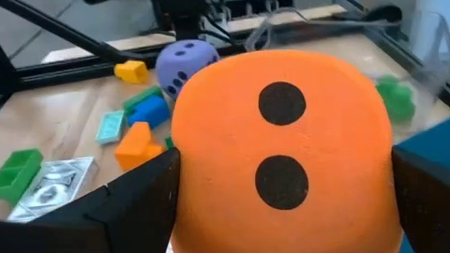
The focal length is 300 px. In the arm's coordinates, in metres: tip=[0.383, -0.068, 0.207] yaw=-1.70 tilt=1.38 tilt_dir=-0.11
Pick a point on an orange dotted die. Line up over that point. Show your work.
Orange dotted die: at (283, 132)
Going straight down, the gripper lands at: (282, 157)
Gap right in the picture ≈ 0.000 m
Gap up in the picture ≈ -0.003 m
Picture right, in the arm's axes = (cos(yaw), sin(yaw)) = (cos(-1.70), sin(-1.70)) = (-0.129, -0.992)
Picture up, in the arm's axes = (-sin(yaw), cos(yaw)) = (0.992, -0.129)
Move = gap right × picture right + gap up × picture up = 0.000 × (-0.129, -0.992) + (-0.003) × (0.992, -0.129) = (-0.003, 0.000) m
New position = tip + move = (0.383, -0.068) + (-0.003, 0.000) = (0.380, -0.068) m
Length of the move = √((-0.003)² + 0.000²) = 0.003 m
Already lined up (within 0.02 m)? 0.003 < 0.02, so yes
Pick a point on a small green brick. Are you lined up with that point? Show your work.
Small green brick: at (154, 91)
Going straight down, the gripper lands at: (282, 157)
Gap right in the picture ≈ -0.184 m
Gap up in the picture ≈ 0.338 m
Picture right, in the arm's axes = (cos(yaw), sin(yaw)) = (cos(-1.70), sin(-1.70)) = (-0.129, -0.992)
Picture up, in the arm's axes = (-sin(yaw), cos(yaw)) = (0.992, -0.129)
Move = gap right × picture right + gap up × picture up = -0.184 × (-0.129, -0.992) + 0.338 × (0.992, -0.129) = (0.359, 0.139) m
New position = tip + move = (0.383, -0.068) + (0.359, 0.139) = (0.742, 0.071) m
Length of the move = √(0.359² + 0.139²) = 0.385 m
Lined up (within 0.02 m)? 0.385 ≥ 0.02, so no
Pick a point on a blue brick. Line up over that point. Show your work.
Blue brick: at (152, 111)
Going straight down, the gripper lands at: (282, 157)
Gap right in the picture ≈ -0.176 m
Gap up in the picture ≈ 0.293 m
Picture right, in the arm's axes = (cos(yaw), sin(yaw)) = (cos(-1.70), sin(-1.70)) = (-0.129, -0.992)
Picture up, in the arm's axes = (-sin(yaw), cos(yaw)) = (0.992, -0.129)
Move = gap right × picture right + gap up × picture up = -0.176 × (-0.129, -0.992) + 0.293 × (0.992, -0.129) = (0.313, 0.137) m
New position = tip + move = (0.383, -0.068) + (0.313, 0.137) = (0.696, 0.069) m
Length of the move = √(0.313² + 0.137²) = 0.342 m
Already lined up (within 0.02 m)? 0.342 ≥ 0.02, so no
